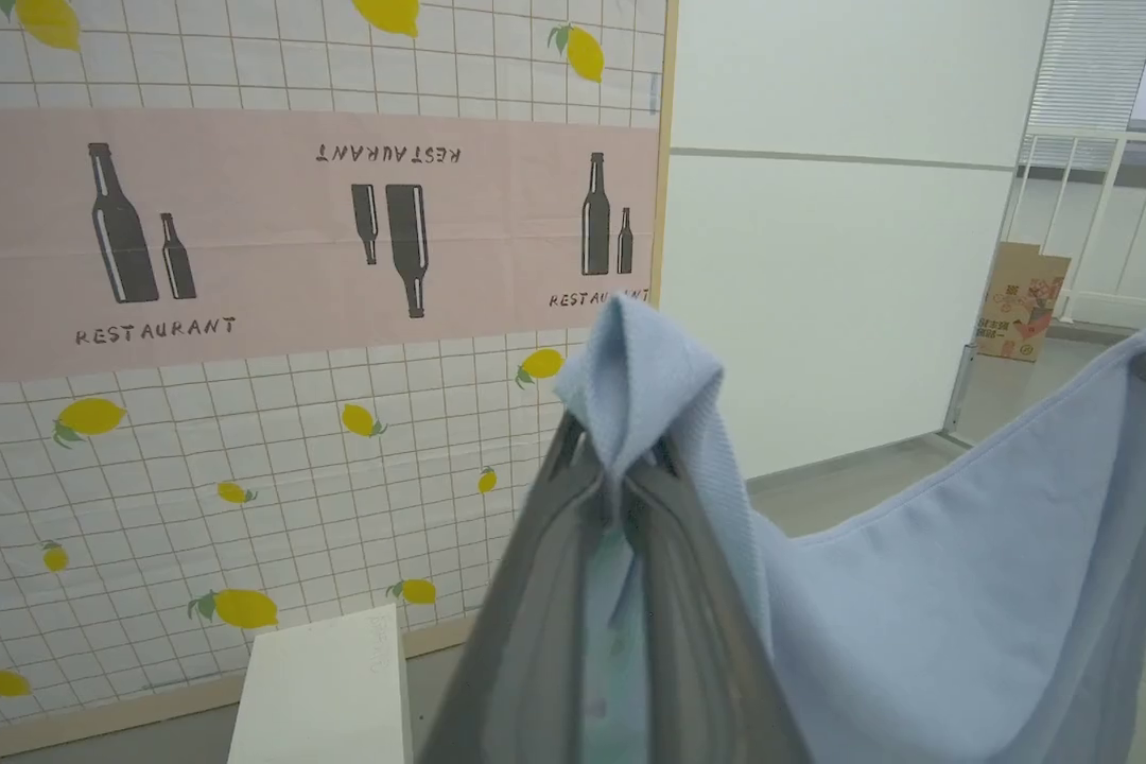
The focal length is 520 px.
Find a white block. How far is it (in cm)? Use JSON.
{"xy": [323, 691], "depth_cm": 73.9}
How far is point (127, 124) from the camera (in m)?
0.544
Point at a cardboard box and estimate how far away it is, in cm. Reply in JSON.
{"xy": [1019, 302], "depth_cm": 230.9}
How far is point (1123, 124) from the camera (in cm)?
247.4
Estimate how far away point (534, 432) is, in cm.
87.2
